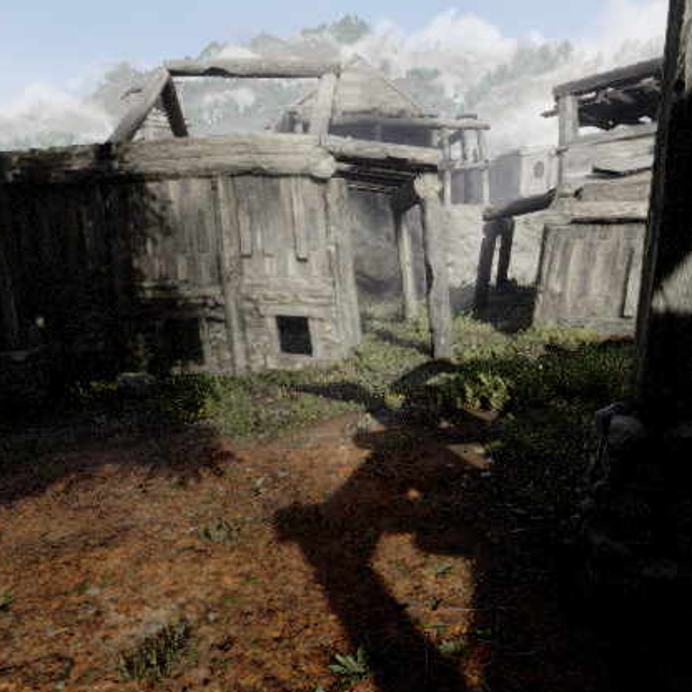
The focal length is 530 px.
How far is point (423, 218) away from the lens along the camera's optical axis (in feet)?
38.1

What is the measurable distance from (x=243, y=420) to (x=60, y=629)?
4500 mm

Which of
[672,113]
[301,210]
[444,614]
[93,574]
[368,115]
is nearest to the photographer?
[672,113]

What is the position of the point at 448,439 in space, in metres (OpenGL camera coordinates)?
(1.29, -1.21, -6.86)

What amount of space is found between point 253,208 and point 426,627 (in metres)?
9.70

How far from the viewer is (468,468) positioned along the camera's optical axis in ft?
19.3

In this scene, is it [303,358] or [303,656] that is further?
[303,358]

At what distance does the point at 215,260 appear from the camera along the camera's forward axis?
38.0ft

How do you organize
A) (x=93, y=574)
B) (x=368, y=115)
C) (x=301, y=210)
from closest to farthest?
1. (x=93, y=574)
2. (x=301, y=210)
3. (x=368, y=115)

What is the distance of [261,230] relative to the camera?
11.5 meters

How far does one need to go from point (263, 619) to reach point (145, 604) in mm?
948

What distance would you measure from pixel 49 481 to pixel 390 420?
4.67 m

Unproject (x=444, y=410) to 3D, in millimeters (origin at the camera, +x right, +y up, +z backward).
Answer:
(1467, -979, -8118)

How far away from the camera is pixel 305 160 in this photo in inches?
444

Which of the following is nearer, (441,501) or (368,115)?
(441,501)

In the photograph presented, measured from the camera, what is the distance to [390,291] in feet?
90.4

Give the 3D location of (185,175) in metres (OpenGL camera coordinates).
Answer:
(-3.42, 3.58, -11.30)

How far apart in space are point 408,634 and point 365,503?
6.38 ft

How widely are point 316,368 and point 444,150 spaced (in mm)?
24746

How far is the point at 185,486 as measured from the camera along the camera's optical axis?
596 cm

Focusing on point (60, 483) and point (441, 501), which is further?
point (60, 483)

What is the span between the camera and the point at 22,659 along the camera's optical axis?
3.25 metres

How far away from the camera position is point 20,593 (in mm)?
3993
